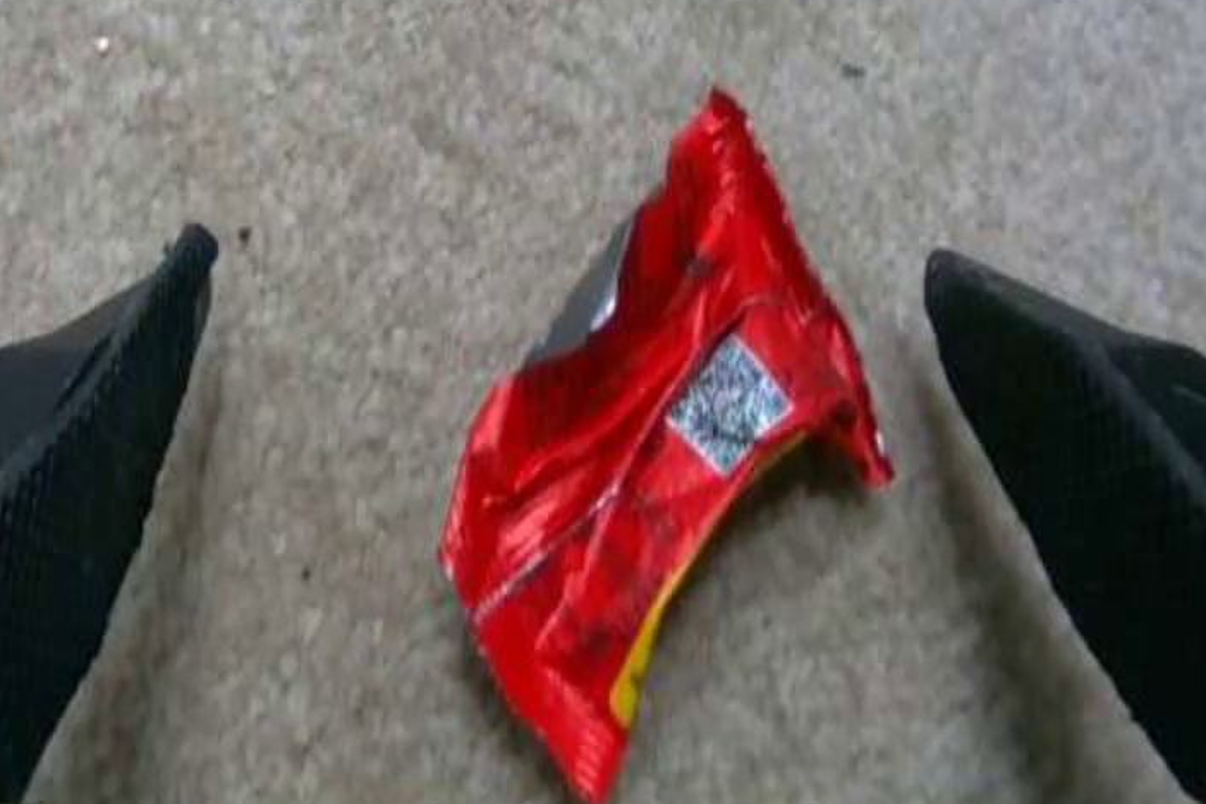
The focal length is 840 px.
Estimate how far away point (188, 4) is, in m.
0.167
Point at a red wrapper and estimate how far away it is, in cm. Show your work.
Location: (645, 449)
Edges: (480, 650), (813, 270)
Apparent size = sqrt((813 - 480)^2 + (650 - 270)^2) = 505 px
Actual size: about 6.5 cm
Depth = focal length * actual size / apparent size = 840 * 6.5 / 505 = 10.8 cm
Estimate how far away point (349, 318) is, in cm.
13.6
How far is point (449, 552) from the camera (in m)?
0.104
